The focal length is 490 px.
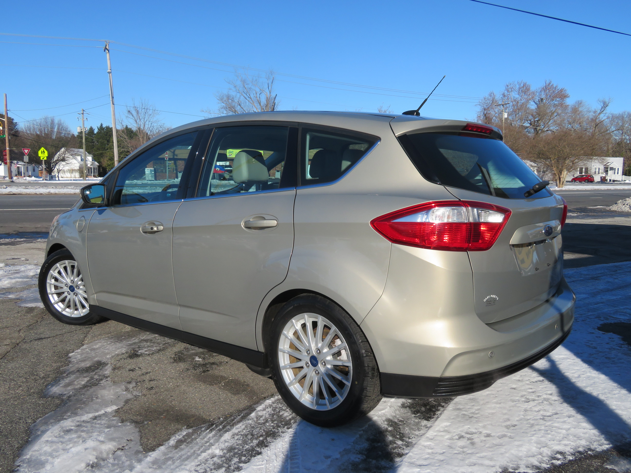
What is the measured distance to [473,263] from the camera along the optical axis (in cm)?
229

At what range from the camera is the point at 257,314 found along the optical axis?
9.48 feet

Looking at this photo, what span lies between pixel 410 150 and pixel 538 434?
5.47 ft

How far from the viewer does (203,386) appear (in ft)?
10.7

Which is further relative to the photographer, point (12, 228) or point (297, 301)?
point (12, 228)

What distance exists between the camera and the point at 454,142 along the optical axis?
8.90 feet

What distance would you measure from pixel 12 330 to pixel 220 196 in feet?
8.77

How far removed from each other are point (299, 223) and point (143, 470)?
144 centimetres

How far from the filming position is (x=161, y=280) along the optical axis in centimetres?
344

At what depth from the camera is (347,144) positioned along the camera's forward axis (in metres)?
2.73

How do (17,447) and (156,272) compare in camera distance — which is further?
(156,272)

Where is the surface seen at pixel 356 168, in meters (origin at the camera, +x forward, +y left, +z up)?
(2.62, -0.22, 0.36)

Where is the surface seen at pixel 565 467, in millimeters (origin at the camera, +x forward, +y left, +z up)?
(2312, -1189, -1100)

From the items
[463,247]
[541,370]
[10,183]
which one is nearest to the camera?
[463,247]

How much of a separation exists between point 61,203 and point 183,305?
719 inches

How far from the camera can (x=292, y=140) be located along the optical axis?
2.98m

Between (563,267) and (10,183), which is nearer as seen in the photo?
(563,267)

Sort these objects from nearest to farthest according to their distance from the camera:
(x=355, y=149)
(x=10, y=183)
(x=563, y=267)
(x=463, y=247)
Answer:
(x=463, y=247) → (x=355, y=149) → (x=563, y=267) → (x=10, y=183)

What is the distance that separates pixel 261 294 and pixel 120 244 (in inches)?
60.0

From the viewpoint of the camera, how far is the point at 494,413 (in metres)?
2.85

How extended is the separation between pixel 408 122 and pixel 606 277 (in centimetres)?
489

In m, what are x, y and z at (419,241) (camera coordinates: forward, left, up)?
(2.28, -0.49, -0.02)

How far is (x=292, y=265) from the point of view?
2664 mm
